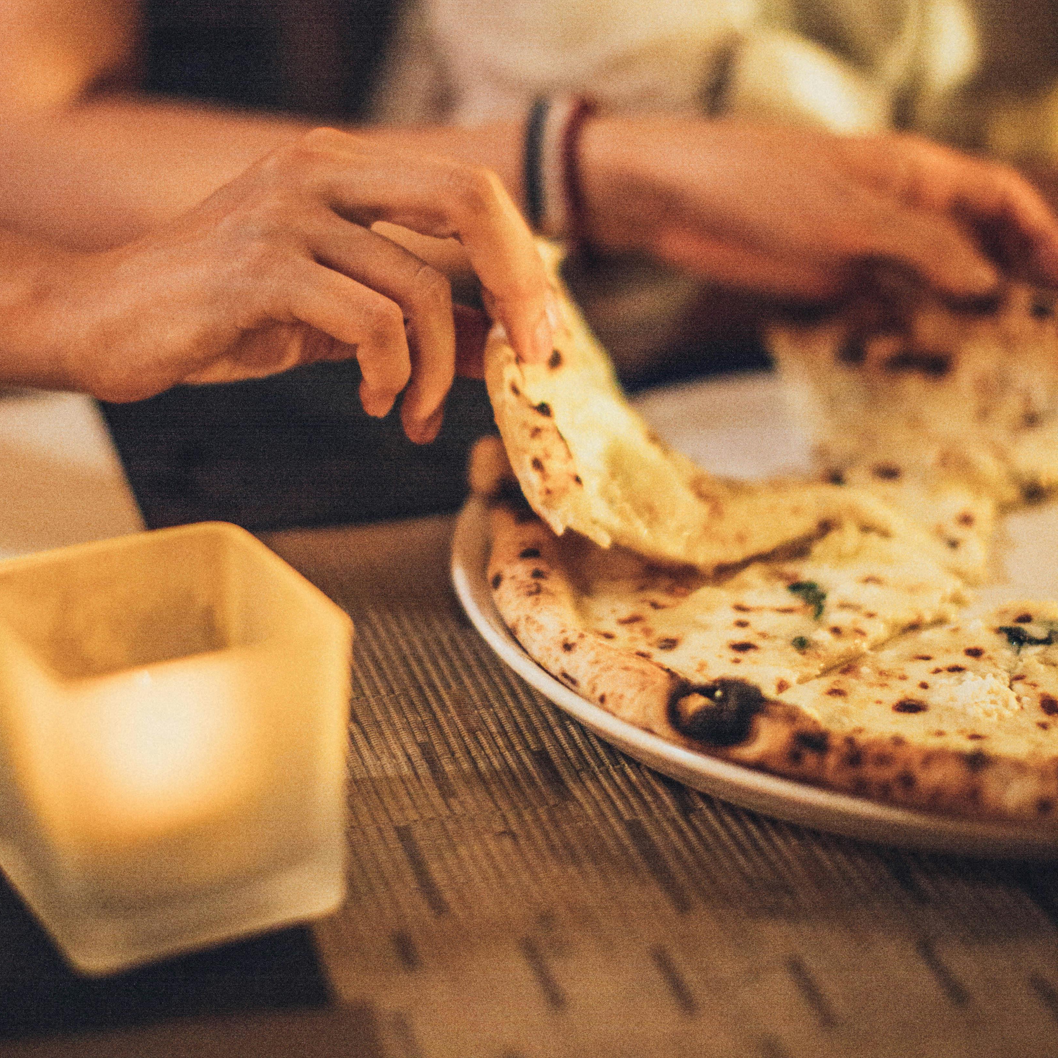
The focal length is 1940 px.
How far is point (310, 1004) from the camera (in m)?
0.38
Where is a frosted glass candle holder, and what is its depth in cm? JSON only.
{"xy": [159, 738], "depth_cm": 36.6}
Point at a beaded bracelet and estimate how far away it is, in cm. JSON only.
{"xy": [554, 167], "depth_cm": 69.8}
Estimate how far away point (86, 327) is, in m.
0.51
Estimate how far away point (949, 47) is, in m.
0.87
